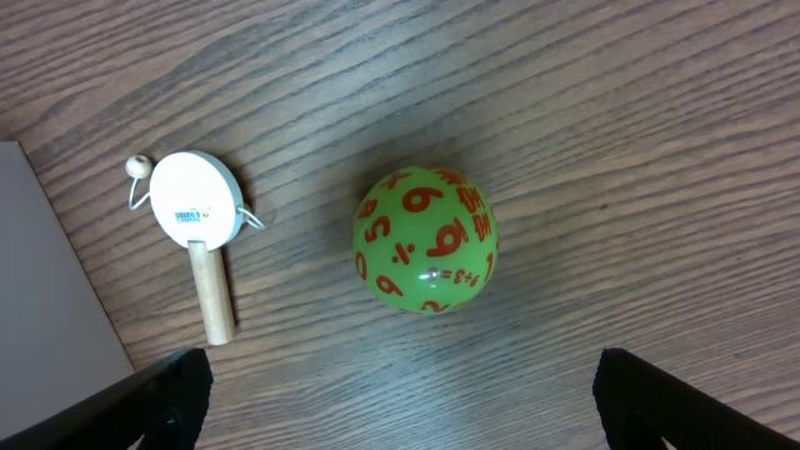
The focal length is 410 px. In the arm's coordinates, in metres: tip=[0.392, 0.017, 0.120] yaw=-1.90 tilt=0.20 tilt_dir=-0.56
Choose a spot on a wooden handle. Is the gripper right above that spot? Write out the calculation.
Wooden handle: pixel (206, 260)
Where the gripper would land: (389, 275)
Error right in the image ≈ -0.092 m
Error up in the image ≈ -0.010 m (measured in the arm's xy plane; from this camera angle, the point appears above the landing spot)
Image right, in the arm's axes = (cos(yaw), sin(yaw)) = (cos(-1.90), sin(-1.90)) = (-0.323, -0.946)
Image up, in the arm's axes = (-sin(yaw), cos(yaw)) = (0.946, -0.323)
Move = error right · image right + error up · image up = -0.092 · (-0.323, -0.946) + (-0.010) · (0.946, -0.323) = (0.020, 0.090) m
Goal = tip + move = (0.392, 0.017) + (0.020, 0.090) = (0.412, 0.107) m
Length of the move = √(0.020² + 0.090²) = 0.092 m
Lined up (within 0.02 m)? 0.092 ≥ 0.02, so no
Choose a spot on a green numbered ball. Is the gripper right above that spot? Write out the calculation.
Green numbered ball: pixel (426, 225)
Where the gripper would land: (389, 275)
Error right in the image ≈ 0.014 m
Error up in the image ≈ 0.020 m
Image right, in the arm's axes = (cos(yaw), sin(yaw)) = (cos(-1.90), sin(-1.90)) = (-0.323, -0.946)
Image up, in the arm's axes = (-sin(yaw), cos(yaw)) = (0.946, -0.323)
Move = error right · image right + error up · image up = 0.014 · (-0.323, -0.946) + 0.020 · (0.946, -0.323) = (0.014, -0.020) m
Goal = tip + move = (0.392, 0.017) + (0.014, -0.020) = (0.406, -0.003) m
Length of the move = √(0.014² + (-0.020)²) = 0.024 m
Lined up (within 0.02 m)? 0.024 ≥ 0.02, so no
